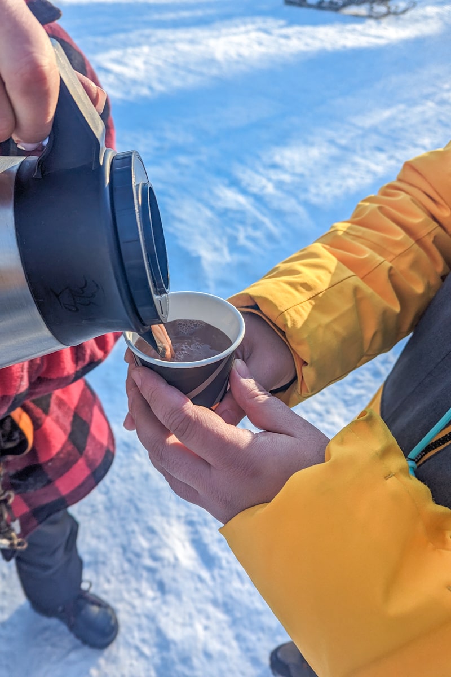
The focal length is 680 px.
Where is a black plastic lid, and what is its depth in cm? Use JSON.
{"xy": [140, 237], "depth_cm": 37.5}
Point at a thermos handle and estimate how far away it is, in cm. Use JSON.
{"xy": [71, 125], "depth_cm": 37.6}
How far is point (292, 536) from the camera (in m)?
0.440
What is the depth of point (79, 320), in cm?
40.0
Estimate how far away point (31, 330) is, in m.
0.407
